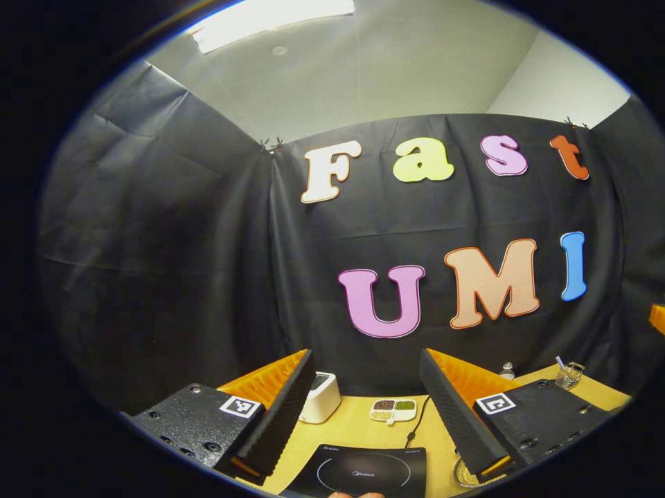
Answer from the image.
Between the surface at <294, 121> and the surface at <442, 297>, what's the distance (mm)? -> 1242 millimeters.
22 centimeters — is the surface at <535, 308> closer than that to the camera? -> No.
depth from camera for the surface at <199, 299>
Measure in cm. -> 54.7 centimeters.
